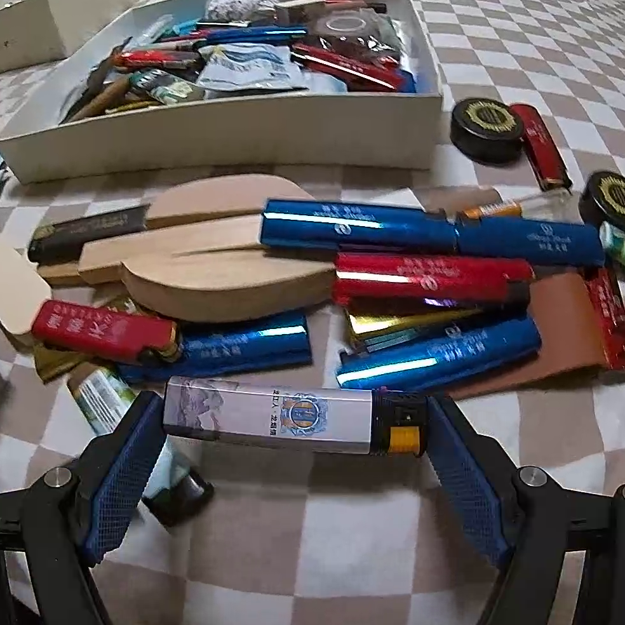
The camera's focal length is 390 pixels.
- If a vertical crop line were drawn between the printed lighter at x=434, y=362 and the red lighter at x=99, y=331, which side, right or left, should you keep to retain the red lighter at x=99, y=331?
= left
- If this shot were printed on clear film and looked at from the back, would the printed lighter at x=434, y=362 appear on the right or left of the red lighter at x=99, y=331?
= left
